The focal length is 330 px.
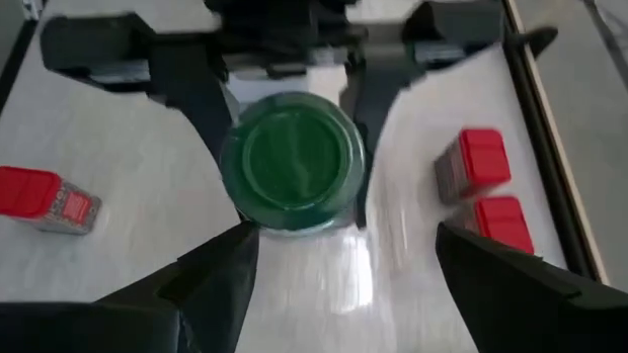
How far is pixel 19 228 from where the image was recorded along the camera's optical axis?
1.276ft

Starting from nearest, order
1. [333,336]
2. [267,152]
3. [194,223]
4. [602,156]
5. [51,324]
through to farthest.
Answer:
[51,324] → [267,152] → [333,336] → [194,223] → [602,156]

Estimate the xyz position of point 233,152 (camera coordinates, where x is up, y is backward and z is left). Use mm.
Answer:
(8, -104, 26)

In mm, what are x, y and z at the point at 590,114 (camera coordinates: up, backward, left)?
(310, -1601, -1384)

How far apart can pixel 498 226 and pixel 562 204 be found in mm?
165

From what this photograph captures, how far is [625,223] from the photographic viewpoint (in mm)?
1374

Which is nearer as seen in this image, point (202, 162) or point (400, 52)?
point (400, 52)

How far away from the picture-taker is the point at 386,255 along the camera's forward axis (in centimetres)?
39.2

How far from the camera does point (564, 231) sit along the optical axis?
407 mm

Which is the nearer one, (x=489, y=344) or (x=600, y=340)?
(x=600, y=340)

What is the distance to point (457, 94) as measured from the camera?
49.9cm

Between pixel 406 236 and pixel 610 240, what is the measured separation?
4.817 feet

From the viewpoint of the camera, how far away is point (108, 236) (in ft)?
1.28

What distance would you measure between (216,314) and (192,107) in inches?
3.54

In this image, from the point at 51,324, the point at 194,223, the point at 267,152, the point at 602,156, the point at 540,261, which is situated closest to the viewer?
the point at 51,324

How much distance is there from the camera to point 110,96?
0.47 meters

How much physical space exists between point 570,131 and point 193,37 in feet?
6.35

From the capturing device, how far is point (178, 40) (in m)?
0.13

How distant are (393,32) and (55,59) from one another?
0.14 m

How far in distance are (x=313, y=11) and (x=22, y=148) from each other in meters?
0.49

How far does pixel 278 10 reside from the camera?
0.435ft

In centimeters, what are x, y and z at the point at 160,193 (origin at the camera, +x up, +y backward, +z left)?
(-2.2, -41.3, 19.4)

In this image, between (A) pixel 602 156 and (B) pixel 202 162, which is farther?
(A) pixel 602 156
